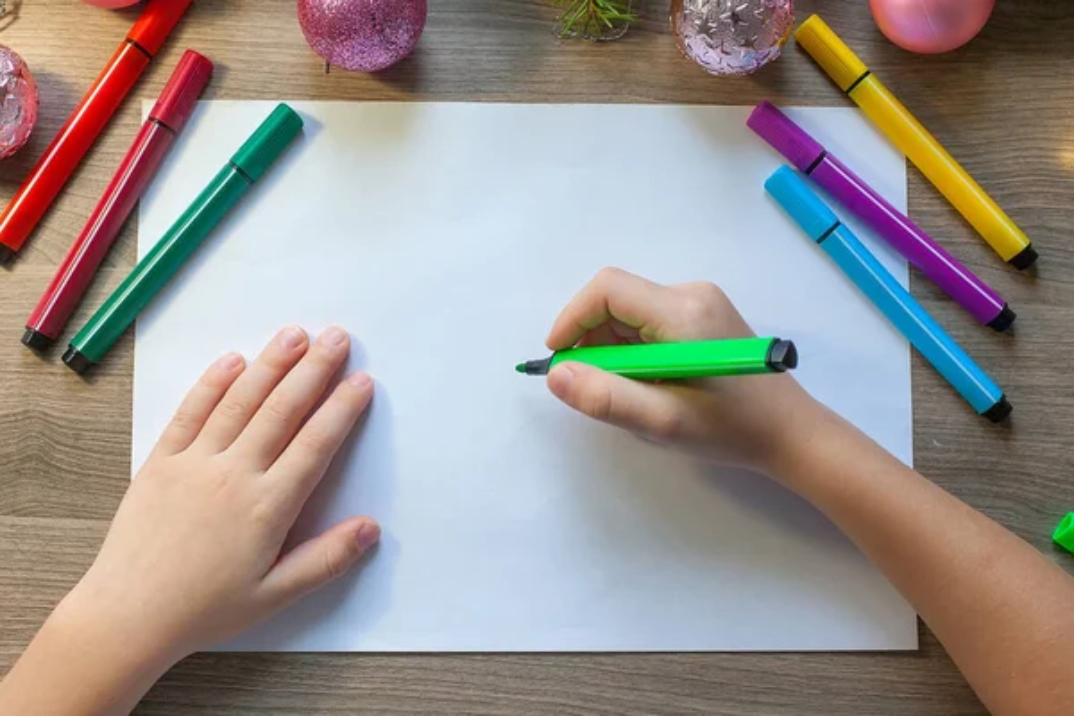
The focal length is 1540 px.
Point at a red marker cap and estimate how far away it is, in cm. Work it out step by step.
Position in the image: (183, 90)
Opposite edges: (163, 124), (203, 56)
Apparent span = sqrt((203 - 163)^2 + (124 - 56)^2) = 79 px
Real span: about 3.1 cm
Distance = focal length * real span / apparent span = 1540 * 3.1 / 79 = 60.4 cm
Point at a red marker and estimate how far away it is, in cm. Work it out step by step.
Position in the image: (117, 201)
Opposite edges: (34, 348), (203, 58)
Apparent span = sqrt((203 - 34)^2 + (348 - 58)^2) = 336 px
Real span: about 13.1 cm
Distance = focal length * real span / apparent span = 1540 * 13.1 / 336 = 60.0 cm
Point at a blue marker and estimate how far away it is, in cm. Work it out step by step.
Position in the image: (886, 294)
Opposite edges: (774, 174), (1005, 417)
Apparent span = sqrt((1005 - 774)^2 + (417 - 174)^2) = 335 px
Real span: about 13.1 cm
Distance = focal length * real span / apparent span = 1540 * 13.1 / 335 = 60.2 cm
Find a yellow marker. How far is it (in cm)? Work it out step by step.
Position in the image: (915, 142)
Opposite edges: (802, 24), (1031, 264)
Apparent span = sqrt((1031 - 802)^2 + (264 - 24)^2) = 332 px
Real span: about 13.1 cm
Distance = focal length * real span / apparent span = 1540 * 13.1 / 332 = 60.8 cm
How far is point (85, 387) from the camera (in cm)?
60.0
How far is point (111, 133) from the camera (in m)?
0.61
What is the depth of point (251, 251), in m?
0.60
